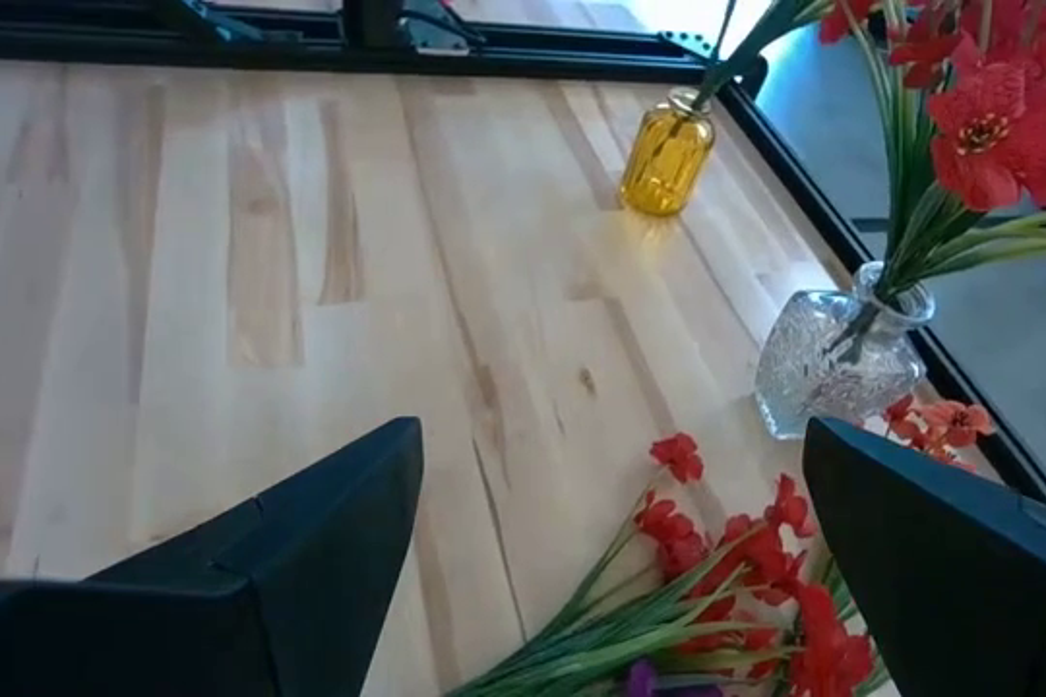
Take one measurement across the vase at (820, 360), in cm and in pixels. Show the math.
Real size ≈ 12.2 cm
Edges: (756, 387), (933, 313)
Size in the image = √((933 - 756)² + (387 - 313)²) = 192 px
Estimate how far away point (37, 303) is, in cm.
36.4
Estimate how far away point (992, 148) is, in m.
0.172
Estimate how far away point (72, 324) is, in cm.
36.1
